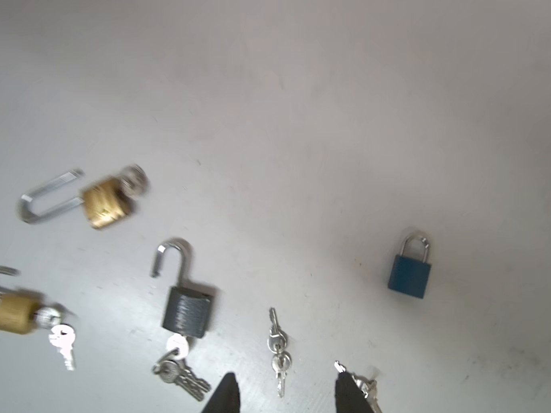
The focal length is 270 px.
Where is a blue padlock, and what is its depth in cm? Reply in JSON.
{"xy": [410, 271], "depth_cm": 19.4}
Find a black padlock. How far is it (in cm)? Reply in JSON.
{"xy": [188, 306], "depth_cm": 19.4}
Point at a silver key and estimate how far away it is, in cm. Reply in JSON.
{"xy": [63, 333], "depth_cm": 20.5}
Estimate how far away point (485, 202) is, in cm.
20.4
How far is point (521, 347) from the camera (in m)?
0.20
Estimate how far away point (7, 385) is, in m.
0.20
